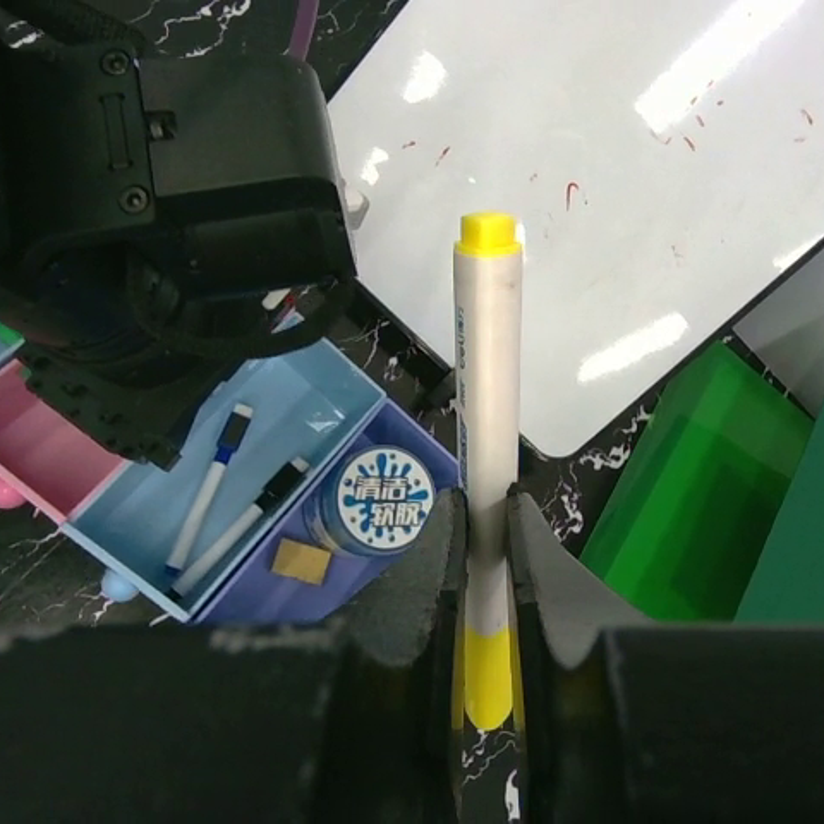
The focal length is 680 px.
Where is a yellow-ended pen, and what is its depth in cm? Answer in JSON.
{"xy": [486, 249], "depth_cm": 12.0}
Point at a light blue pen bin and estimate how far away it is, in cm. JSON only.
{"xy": [311, 402], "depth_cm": 45.6}
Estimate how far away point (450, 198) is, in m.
0.446
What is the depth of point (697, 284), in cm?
45.2
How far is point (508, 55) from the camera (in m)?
0.413
